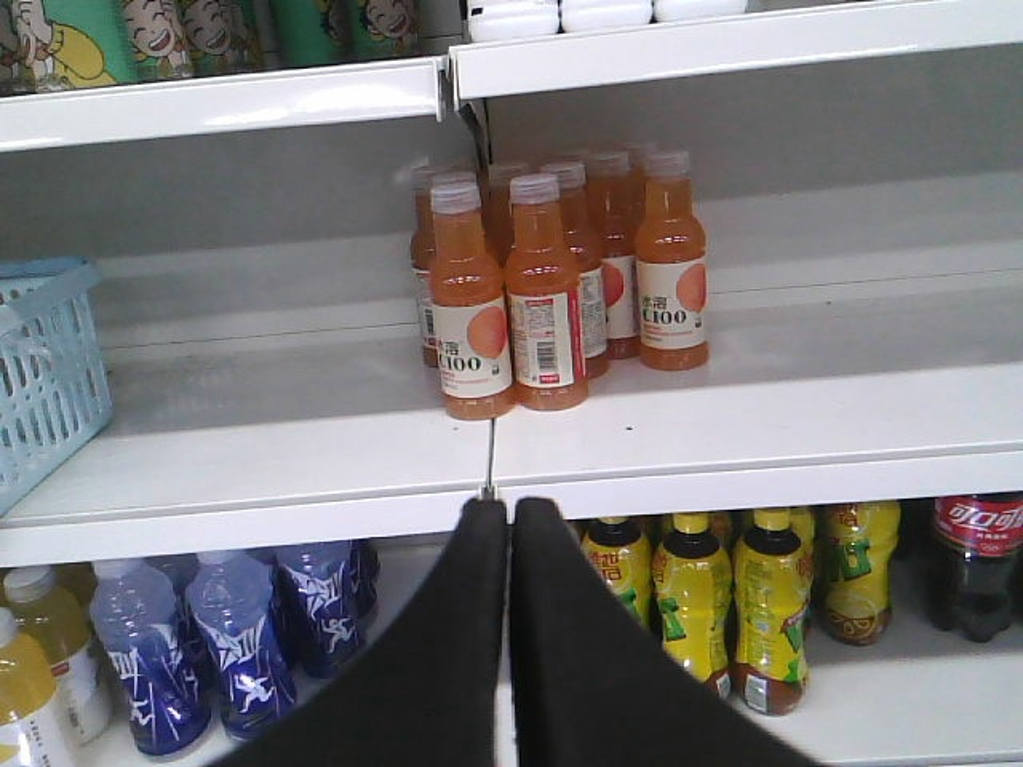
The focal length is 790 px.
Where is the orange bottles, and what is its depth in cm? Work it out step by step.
Pixel: (544, 288)
Edges: (534, 172), (552, 410)
Size in pixels = sqrt((552 - 534)^2 + (410 - 172)^2) = 239 px
True size: about 20.0 cm
Distance from the camera = focal length * true size / size in pixels = 790 * 20.0 / 239 = 66.1 cm
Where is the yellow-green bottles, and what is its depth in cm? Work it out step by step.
Pixel: (776, 614)
Edges: (736, 612), (808, 612)
Size in pixels = 808 - 736 = 72 px
True size: about 6.0 cm
Distance from the camera = focal length * true size / size in pixels = 790 * 6.0 / 72 = 65.8 cm
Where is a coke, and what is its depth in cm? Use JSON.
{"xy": [979, 560], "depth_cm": 75.1}
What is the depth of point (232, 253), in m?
0.876
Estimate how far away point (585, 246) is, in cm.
69.3
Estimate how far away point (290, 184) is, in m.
0.848
